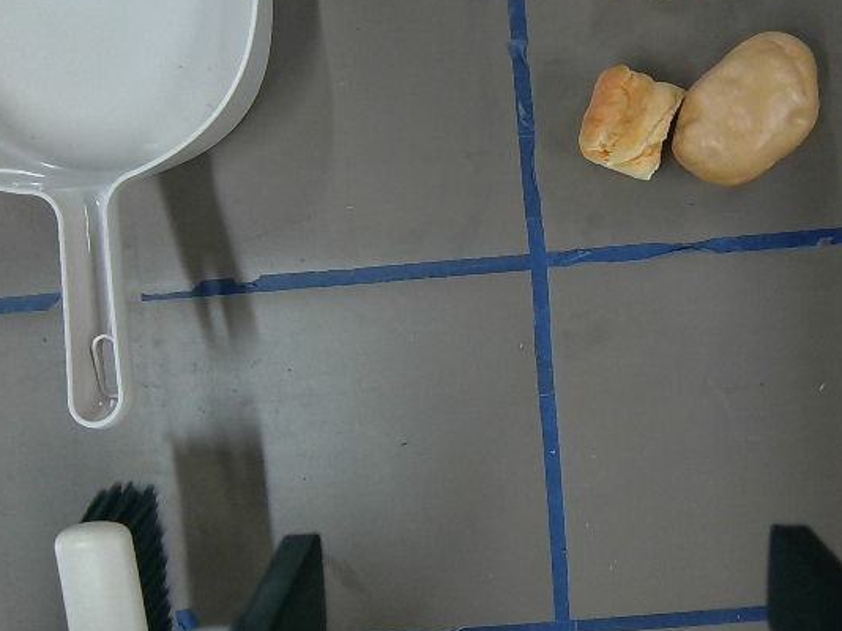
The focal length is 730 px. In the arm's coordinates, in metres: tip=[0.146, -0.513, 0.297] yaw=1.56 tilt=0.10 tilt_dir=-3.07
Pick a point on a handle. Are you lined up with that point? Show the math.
Handle: pixel (89, 227)
Spot straight below the gripper: (511, 368)
Gap right in the picture ≈ -0.225 m
Gap up in the picture ≈ 0.091 m
Picture right, in the arm's axes = (cos(yaw), sin(yaw)) = (cos(1.56), sin(1.56)) = (0.011, 1.000)
Picture up, in the arm's axes = (-sin(yaw), cos(yaw)) = (-1.000, 0.011)
Move = gap right × picture right + gap up × picture up = -0.225 × (0.011, 1.000) + 0.091 × (-1.000, 0.011) = (-0.093, -0.224) m
Target = tip + move = (0.146, -0.513) + (-0.093, -0.224) = (0.053, -0.737) m
Distance to move = √((-0.093)² + (-0.224)²) = 0.243 m
Lined up (within 0.02 m)? 0.243 ≥ 0.02, so no
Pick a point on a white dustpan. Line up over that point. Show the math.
White dustpan: pixel (126, 26)
Spot straight below the gripper: (511, 368)
Gap right in the picture ≈ -0.228 m
Gap up in the picture ≈ 0.217 m
Picture right, in the arm's axes = (cos(yaw), sin(yaw)) = (cos(1.56), sin(1.56)) = (0.011, 1.000)
Picture up, in the arm's axes = (-sin(yaw), cos(yaw)) = (-1.000, 0.011)
Move = gap right × picture right + gap up × picture up = -0.228 × (0.011, 1.000) + 0.217 × (-1.000, 0.011) = (-0.220, -0.226) m
Target = tip + move = (0.146, -0.513) + (-0.220, -0.226) = (-0.074, -0.739) m
Distance to move = √((-0.220)² + (-0.226)²) = 0.315 m
Lined up before moving (within 0.02 m)? 0.315 ≥ 0.02, so no
